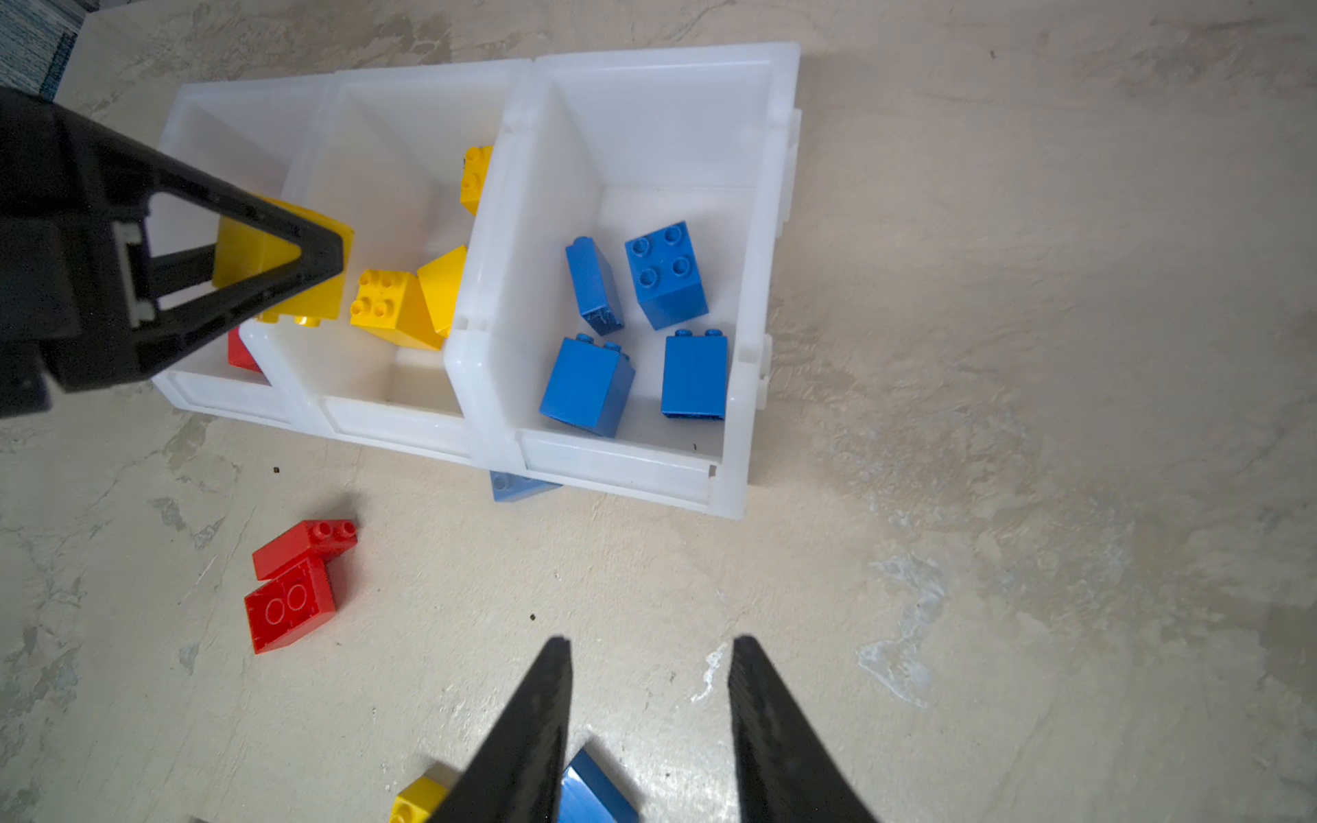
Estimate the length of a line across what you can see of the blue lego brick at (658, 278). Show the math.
Real size ~ 3.1 cm
Endpoints: (634, 286), (698, 267)
Apparent size = sqrt((698 - 634)**2 + (286 - 267)**2) = 67 px
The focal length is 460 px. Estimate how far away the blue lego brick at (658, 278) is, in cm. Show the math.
Distance = focal length * real size / apparent size = 460 * 3.1 / 67 = 21.3 cm
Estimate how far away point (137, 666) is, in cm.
30.5
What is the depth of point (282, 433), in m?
0.31
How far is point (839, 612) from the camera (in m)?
0.21
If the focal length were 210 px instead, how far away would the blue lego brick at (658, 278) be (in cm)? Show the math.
Distance = focal length * real size / apparent size = 210 * 3.1 / 67 = 9.7 cm
